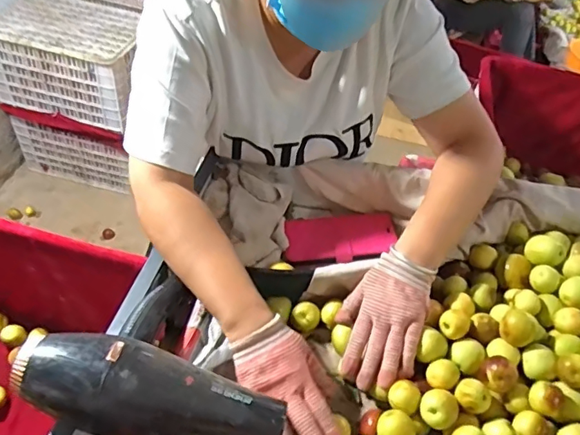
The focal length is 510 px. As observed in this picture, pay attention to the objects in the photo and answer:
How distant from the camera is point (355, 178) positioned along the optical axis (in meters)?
0.791

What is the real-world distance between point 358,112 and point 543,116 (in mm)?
623

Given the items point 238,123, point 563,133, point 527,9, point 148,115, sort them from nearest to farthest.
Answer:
point 148,115 → point 238,123 → point 563,133 → point 527,9

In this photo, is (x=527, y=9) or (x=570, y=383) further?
(x=527, y=9)

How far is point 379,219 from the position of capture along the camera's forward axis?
0.812 metres

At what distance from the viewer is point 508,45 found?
8.456ft

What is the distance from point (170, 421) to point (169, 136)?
344mm

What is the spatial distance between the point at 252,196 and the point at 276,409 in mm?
385

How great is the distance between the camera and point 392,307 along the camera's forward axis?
587 mm

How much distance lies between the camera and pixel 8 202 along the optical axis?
191.2 cm

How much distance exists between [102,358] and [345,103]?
0.470 m

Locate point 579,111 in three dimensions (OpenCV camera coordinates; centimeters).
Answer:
(64.5, -23.6, 113.9)

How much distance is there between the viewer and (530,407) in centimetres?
53.2

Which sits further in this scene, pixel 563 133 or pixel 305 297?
pixel 563 133

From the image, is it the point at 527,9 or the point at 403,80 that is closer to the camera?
the point at 403,80

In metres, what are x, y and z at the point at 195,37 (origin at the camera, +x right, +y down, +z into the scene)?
(-0.117, -0.224, 0.634)

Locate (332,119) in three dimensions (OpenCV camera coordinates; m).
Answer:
(0.061, -0.142, 0.739)

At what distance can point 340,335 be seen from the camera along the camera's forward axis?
629 mm

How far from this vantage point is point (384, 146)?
4.281ft

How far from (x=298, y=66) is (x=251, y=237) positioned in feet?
0.816

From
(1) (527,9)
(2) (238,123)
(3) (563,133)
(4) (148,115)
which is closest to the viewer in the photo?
(4) (148,115)

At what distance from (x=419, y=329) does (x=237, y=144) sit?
358 millimetres

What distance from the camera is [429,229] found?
2.066 ft
